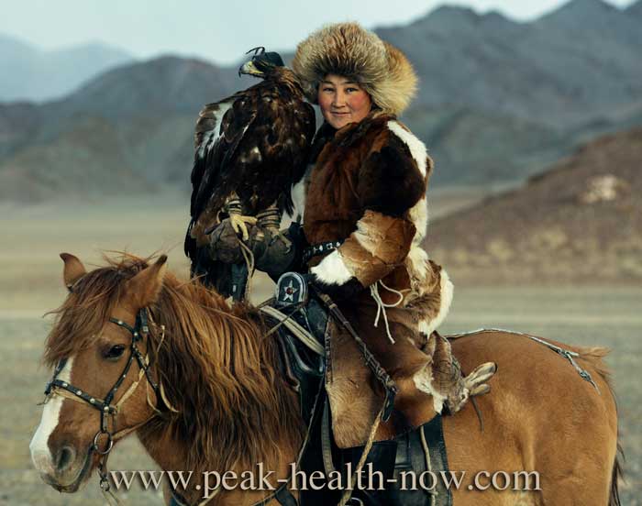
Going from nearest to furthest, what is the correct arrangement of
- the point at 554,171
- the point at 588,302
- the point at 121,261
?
the point at 121,261, the point at 588,302, the point at 554,171

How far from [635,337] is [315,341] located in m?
26.4

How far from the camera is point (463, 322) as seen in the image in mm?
34687

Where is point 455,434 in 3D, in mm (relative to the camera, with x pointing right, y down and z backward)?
(503, 682, -6594)

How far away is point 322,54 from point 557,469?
6.20ft

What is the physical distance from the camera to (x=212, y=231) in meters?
6.86

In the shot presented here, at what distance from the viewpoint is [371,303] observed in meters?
6.49

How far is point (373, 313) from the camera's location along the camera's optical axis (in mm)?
6457

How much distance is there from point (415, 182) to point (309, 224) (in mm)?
588

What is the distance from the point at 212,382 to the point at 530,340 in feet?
6.09

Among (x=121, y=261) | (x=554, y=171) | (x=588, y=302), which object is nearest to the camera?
(x=121, y=261)

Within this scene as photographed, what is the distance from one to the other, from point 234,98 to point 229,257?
3.56ft

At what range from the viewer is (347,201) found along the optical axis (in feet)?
21.6

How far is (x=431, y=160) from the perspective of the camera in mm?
6637

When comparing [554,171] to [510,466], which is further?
[554,171]

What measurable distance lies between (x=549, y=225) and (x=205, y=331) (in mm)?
53646

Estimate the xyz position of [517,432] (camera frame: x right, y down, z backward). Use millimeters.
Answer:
(751, 684, -6723)

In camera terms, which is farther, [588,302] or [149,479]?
[588,302]

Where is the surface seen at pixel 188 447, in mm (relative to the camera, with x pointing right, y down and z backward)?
(-456, 671, -6062)

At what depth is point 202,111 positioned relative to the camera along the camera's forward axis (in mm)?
7719

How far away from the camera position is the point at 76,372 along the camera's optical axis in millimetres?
5488

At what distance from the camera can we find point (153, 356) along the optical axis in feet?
18.9

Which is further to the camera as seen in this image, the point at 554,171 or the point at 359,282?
the point at 554,171
